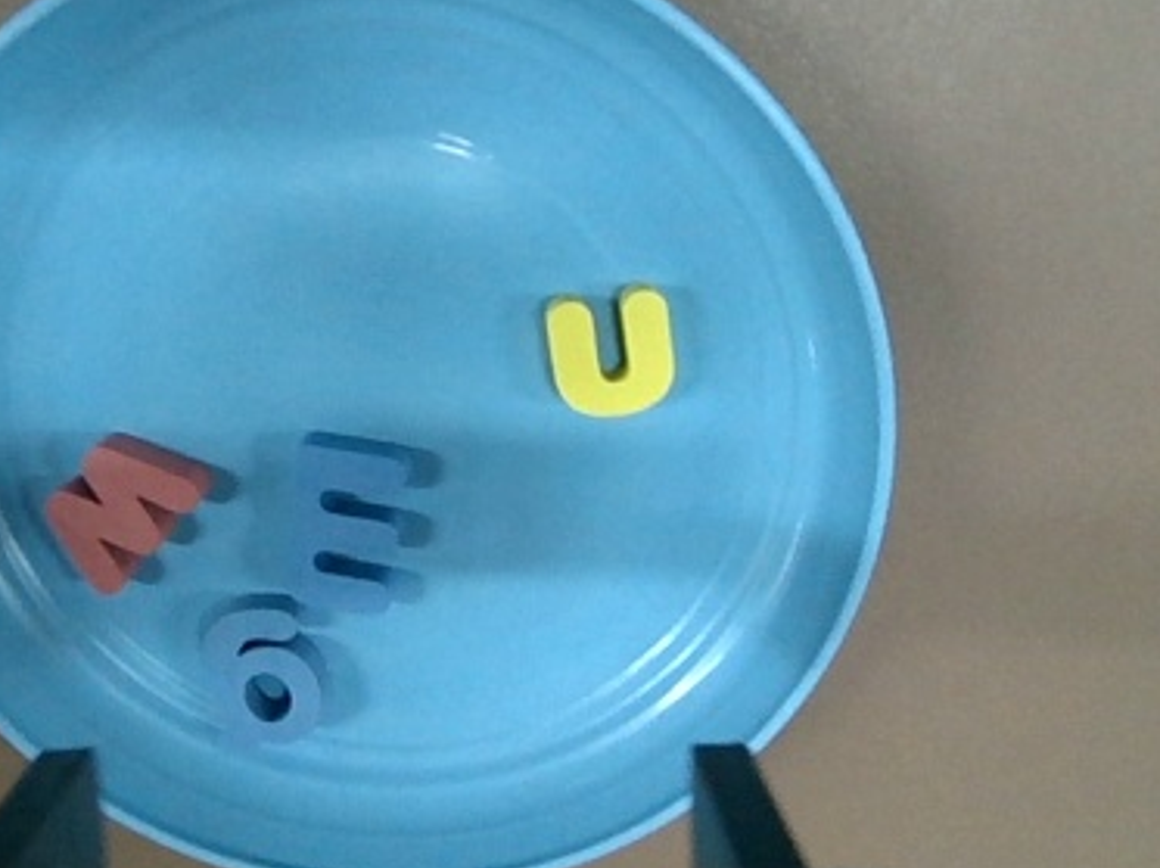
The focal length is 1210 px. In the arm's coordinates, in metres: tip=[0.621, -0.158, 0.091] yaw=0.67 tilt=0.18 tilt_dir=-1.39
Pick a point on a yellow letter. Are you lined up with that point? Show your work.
Yellow letter: at (611, 393)
Going straight down, the gripper lands at: (456, 510)
Gap right in the image ≈ 0.032 m
Gap up in the image ≈ 0.029 m
Image right, in the arm's axes = (cos(yaw), sin(yaw)) = (cos(0.67), sin(0.67)) = (0.784, 0.621)
Image up, in the arm's axes = (-sin(yaw), cos(yaw)) = (-0.621, 0.784)
Move = gap right × image right + gap up × image up = 0.032 × (0.784, 0.621) + 0.029 × (-0.621, 0.784) = (0.007, 0.043) m
Target = tip + move = (0.621, -0.158) + (0.007, 0.043) = (0.628, -0.115) m
Length of the move = √(0.007² + 0.043²) = 0.044 m
Lined up (within 0.02 m)? 0.044 ≥ 0.02, so no
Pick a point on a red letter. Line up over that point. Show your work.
Red letter: at (129, 508)
Going straight down, the gripper lands at: (456, 510)
Gap right in the image ≈ -0.067 m
Gap up in the image ≈ 0.003 m
Image right, in the arm's axes = (cos(yaw), sin(yaw)) = (cos(0.67), sin(0.67)) = (0.784, 0.621)
Image up, in the arm's axes = (-sin(yaw), cos(yaw)) = (-0.621, 0.784)
Move = gap right × image right + gap up × image up = -0.067 × (0.784, 0.621) + 0.003 × (-0.621, 0.784) = (-0.054, -0.039) m
Target = tip + move = (0.621, -0.158) + (-0.054, -0.039) = (0.567, -0.197) m
Length of the move = √((-0.054)² + (-0.039)²) = 0.067 m
Already lined up (within 0.02 m)? 0.067 ≥ 0.02, so no
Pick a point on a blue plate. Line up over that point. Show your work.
Blue plate: at (349, 150)
Going straight down, the gripper lands at: (456, 510)
Gap right in the image ≈ -0.019 m
Gap up in the image ≈ 0.075 m
Image right, in the arm's axes = (cos(yaw), sin(yaw)) = (cos(0.67), sin(0.67)) = (0.784, 0.621)
Image up, in the arm's axes = (-sin(yaw), cos(yaw)) = (-0.621, 0.784)
Move = gap right × image right + gap up × image up = -0.019 × (0.784, 0.621) + 0.075 × (-0.621, 0.784) = (-0.061, 0.047) m
Target = tip + move = (0.621, -0.158) + (-0.061, 0.047) = (0.560, -0.111) m
Length of the move = √((-0.061)² + 0.047²) = 0.077 m
Already lined up (within 0.02 m)? 0.077 ≥ 0.02, so no
